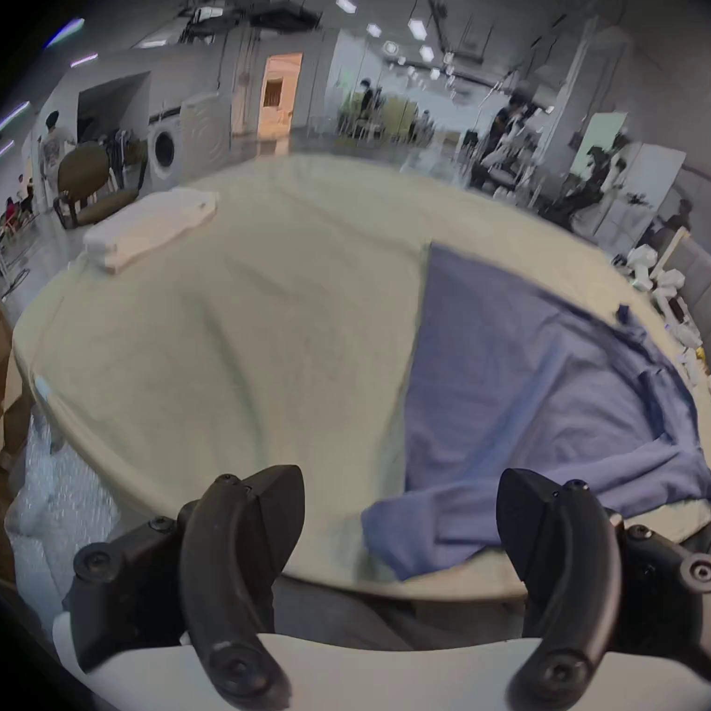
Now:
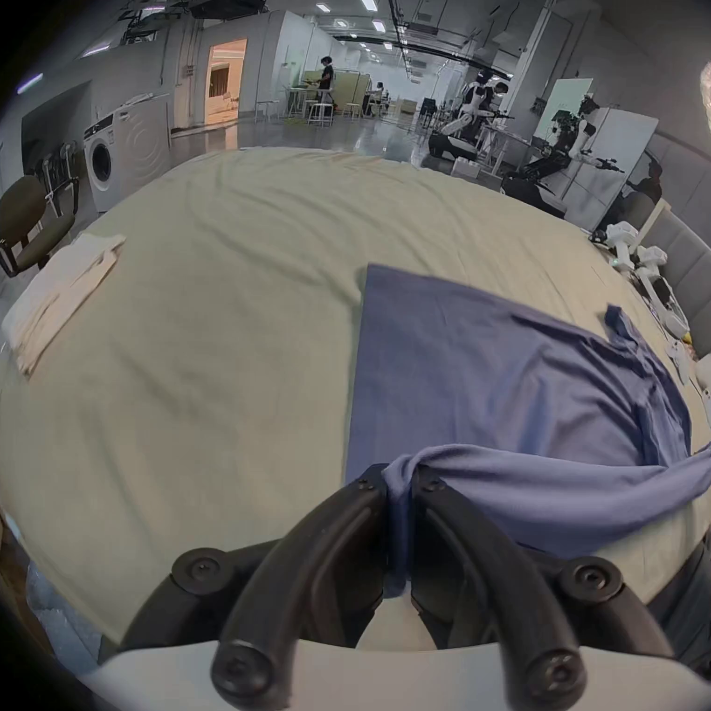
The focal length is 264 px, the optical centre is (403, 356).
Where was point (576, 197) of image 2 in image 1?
[608, 232]
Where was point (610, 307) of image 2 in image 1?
[622, 306]
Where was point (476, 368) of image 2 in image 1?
[510, 313]
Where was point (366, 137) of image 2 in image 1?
[410, 163]
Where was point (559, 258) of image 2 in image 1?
[581, 269]
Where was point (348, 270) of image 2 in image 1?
[416, 240]
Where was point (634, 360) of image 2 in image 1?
[642, 344]
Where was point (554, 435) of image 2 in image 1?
[571, 369]
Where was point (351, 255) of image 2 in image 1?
[418, 232]
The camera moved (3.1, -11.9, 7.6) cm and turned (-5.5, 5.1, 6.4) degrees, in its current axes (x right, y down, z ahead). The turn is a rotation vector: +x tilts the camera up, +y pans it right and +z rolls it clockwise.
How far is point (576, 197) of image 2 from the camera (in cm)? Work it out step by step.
Same point in image 1: (608, 232)
Lens distortion: too large to triangulate
Estimated depth ≈ 240.2 cm
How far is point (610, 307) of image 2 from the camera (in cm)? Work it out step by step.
Same point in image 1: (622, 306)
Lens distortion: too large to triangulate
Estimated depth ≈ 42.2 cm
